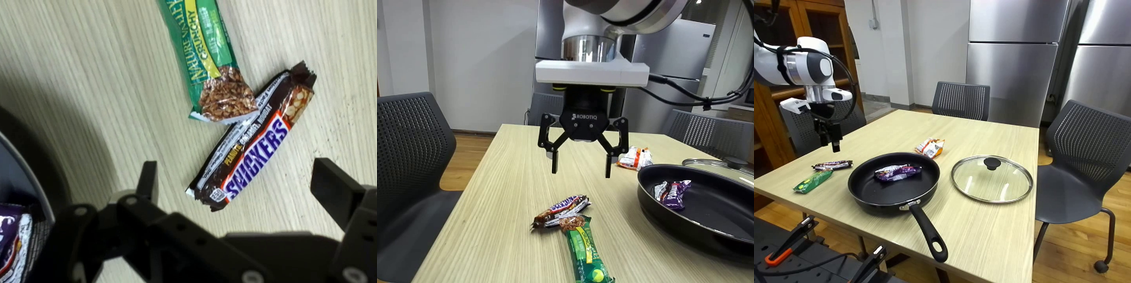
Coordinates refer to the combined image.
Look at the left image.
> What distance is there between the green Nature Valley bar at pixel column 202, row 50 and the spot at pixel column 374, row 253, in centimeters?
~16.7 cm.
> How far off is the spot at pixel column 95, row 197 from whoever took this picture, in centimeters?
~26.9 cm.
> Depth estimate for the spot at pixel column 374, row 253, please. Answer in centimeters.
~7.8 cm.
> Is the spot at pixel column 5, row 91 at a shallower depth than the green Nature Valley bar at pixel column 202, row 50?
No.
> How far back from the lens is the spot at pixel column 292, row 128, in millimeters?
~247 mm.
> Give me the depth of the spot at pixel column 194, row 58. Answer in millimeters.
~210 mm.
